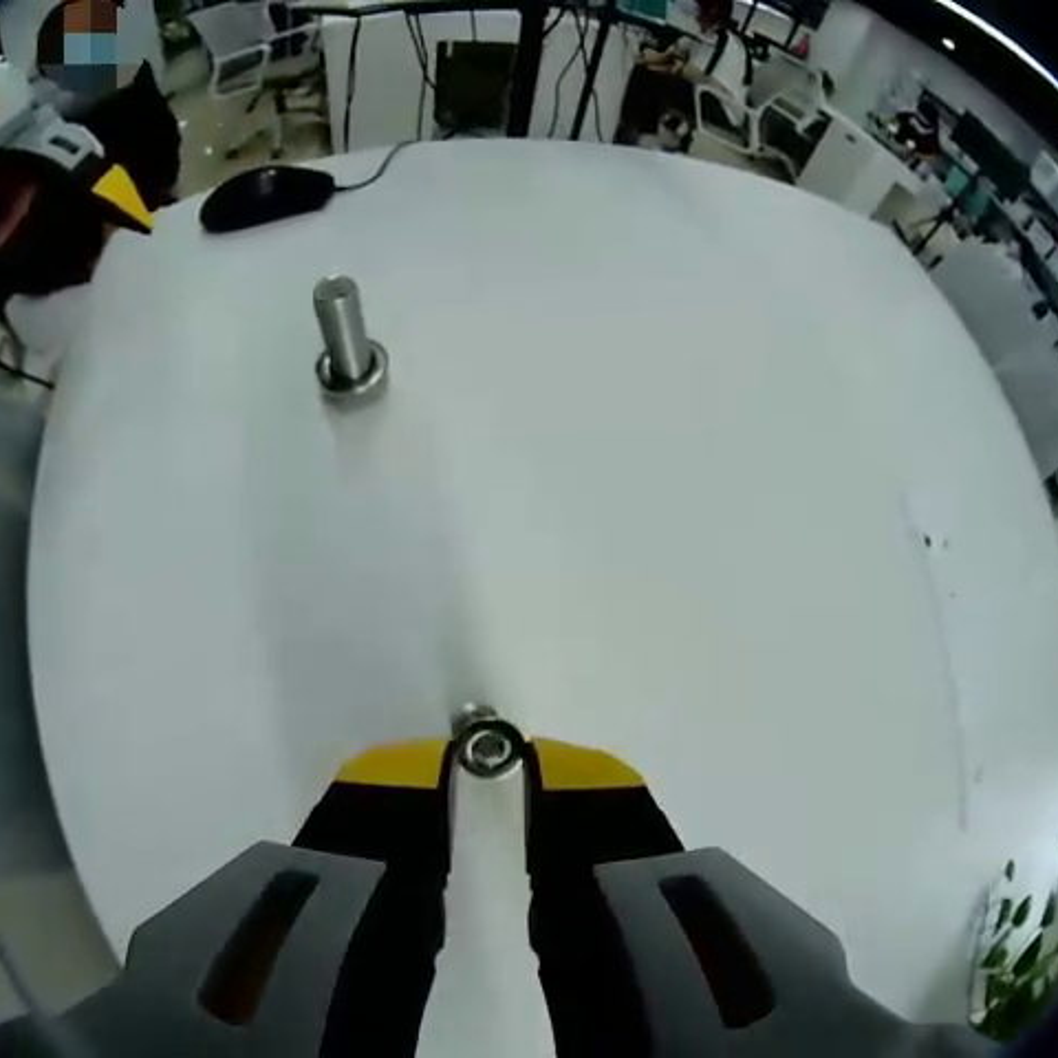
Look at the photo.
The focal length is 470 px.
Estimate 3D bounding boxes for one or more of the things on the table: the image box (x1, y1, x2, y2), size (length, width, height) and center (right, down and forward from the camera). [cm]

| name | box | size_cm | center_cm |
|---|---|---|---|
| silver metal bolt | [313, 276, 388, 403] | [3.2, 2.6, 6.7] | [-7.8, -7.8, 18.3] |

